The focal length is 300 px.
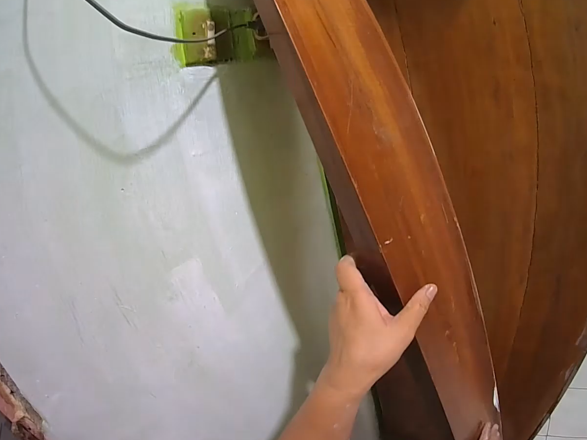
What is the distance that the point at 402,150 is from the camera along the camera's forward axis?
0.996ft

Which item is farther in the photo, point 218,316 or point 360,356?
point 218,316

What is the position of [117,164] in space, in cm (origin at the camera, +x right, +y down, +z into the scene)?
(-20.8, -6.2, 30.3)

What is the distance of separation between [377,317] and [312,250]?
1.002 feet

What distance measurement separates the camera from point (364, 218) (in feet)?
0.90

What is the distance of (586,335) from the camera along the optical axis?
293mm

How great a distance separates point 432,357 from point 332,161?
256 millimetres

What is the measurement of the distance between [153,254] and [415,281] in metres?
0.31

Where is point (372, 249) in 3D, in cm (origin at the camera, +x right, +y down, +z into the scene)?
(7.6, 2.8, 28.1)

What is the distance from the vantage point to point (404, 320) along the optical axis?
0.835 feet

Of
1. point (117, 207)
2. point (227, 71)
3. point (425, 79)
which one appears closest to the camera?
point (117, 207)

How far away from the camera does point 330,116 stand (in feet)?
0.84

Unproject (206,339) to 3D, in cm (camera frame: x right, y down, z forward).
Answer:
(-13.3, 17.2, 40.5)

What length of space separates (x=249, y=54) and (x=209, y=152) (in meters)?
0.16

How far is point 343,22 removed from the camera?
0.28m

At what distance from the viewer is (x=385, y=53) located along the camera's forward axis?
1.026 ft

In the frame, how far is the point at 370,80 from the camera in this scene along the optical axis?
11.51 inches

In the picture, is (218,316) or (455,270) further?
(218,316)

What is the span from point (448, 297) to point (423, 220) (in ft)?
0.34

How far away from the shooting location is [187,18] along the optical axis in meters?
0.32

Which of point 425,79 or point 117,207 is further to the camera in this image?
point 425,79

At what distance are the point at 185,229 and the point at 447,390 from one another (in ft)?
1.33

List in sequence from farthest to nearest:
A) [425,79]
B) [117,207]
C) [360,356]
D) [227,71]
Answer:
[227,71] > [425,79] > [117,207] > [360,356]
